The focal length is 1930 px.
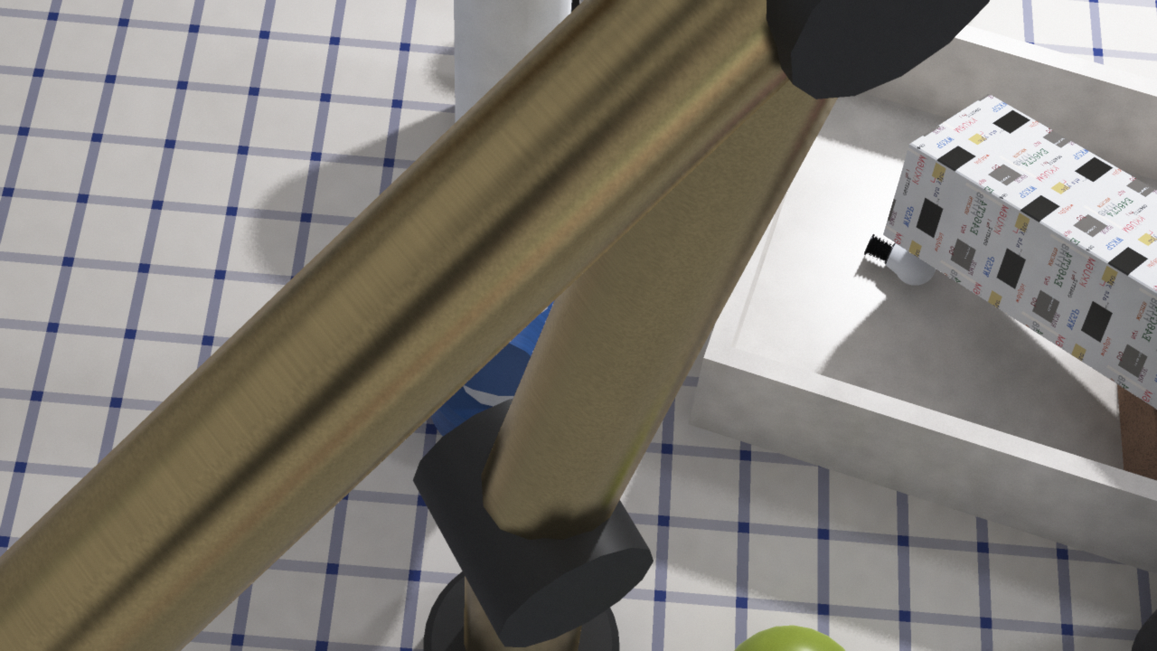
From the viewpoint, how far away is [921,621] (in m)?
1.002

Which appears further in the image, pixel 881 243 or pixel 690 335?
pixel 881 243

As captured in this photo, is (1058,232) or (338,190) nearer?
(1058,232)

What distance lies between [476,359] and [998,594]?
54.0cm

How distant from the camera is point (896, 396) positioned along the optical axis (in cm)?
106.4

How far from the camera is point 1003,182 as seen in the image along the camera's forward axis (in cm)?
99.5

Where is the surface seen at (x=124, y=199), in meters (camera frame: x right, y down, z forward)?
(-0.259, -0.072, 1.103)

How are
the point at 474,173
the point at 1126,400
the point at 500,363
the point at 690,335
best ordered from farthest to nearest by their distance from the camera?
the point at 1126,400 > the point at 500,363 > the point at 690,335 > the point at 474,173

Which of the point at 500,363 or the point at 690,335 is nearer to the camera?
the point at 690,335

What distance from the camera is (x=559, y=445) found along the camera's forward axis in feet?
2.396

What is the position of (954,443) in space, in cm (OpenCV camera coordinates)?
(19.0, 6.0, 97.7)

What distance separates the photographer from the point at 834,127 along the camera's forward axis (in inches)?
45.36

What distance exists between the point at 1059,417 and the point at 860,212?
16.5 cm

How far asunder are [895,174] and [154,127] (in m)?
0.435

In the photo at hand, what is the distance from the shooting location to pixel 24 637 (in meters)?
0.547

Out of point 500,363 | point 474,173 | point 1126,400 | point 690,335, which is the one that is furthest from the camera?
point 1126,400

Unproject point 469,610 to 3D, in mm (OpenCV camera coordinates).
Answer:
(-50, 130, 885)

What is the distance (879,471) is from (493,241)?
537mm

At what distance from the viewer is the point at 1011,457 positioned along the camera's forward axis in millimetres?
970

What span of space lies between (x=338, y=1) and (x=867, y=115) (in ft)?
1.078

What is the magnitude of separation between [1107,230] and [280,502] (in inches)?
22.14

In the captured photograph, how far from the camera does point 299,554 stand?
3.286 ft

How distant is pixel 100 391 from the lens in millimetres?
1042
